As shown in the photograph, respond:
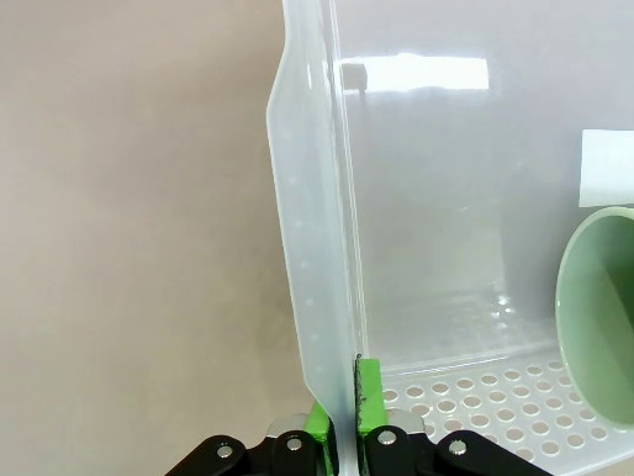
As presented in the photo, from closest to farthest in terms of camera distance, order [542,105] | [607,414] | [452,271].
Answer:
[607,414], [542,105], [452,271]

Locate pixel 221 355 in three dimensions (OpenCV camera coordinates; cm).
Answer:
(-4.8, 5.9, 21.7)

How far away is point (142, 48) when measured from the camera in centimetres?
17.4

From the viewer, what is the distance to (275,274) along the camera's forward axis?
203 millimetres

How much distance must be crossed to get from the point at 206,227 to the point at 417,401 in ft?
0.421

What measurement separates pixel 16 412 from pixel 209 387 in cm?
15.6

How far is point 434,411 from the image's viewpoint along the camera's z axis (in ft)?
0.630

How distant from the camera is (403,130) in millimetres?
182

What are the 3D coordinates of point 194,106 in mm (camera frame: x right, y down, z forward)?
(-52, -56, 181)

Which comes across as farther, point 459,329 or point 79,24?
point 459,329

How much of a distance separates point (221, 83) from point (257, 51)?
2.0 cm

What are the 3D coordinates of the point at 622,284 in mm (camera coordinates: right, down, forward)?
(146, 21, 179)

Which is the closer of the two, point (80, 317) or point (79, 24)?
point (79, 24)

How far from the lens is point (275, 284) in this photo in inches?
8.04

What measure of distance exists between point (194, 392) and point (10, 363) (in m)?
0.128

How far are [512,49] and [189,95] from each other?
141 mm

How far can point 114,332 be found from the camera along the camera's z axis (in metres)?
0.216

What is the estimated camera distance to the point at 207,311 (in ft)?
0.688

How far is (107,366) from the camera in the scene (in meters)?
0.223

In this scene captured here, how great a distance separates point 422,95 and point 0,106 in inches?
8.10

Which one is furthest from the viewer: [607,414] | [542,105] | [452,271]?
[452,271]

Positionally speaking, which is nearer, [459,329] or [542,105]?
[542,105]

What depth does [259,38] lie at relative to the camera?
17.1 centimetres
